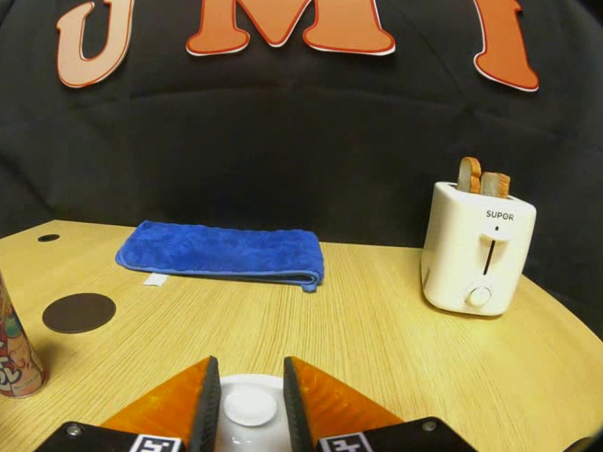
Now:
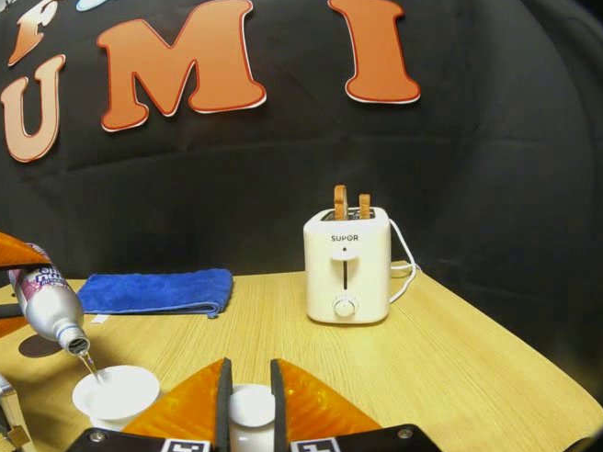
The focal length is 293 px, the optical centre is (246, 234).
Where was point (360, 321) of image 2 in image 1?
[486, 312]
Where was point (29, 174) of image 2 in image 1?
[81, 101]
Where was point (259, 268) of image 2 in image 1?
[346, 236]
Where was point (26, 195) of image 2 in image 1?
[73, 124]
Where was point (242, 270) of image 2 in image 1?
[328, 236]
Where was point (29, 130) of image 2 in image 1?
[88, 54]
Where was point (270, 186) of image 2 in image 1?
[385, 146]
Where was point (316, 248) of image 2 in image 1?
[463, 222]
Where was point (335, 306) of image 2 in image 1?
[470, 292]
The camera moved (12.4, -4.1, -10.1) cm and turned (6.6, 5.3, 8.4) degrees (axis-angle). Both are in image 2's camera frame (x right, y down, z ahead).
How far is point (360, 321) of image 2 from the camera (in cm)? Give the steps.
Match in image 1: (486, 312)
Lens distortion: too large to triangulate
Depth by eye ≈ 38.0 cm
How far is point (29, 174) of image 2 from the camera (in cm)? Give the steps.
Match in image 1: (81, 101)
Lens distortion: too large to triangulate
Depth by eye ≈ 64.5 cm
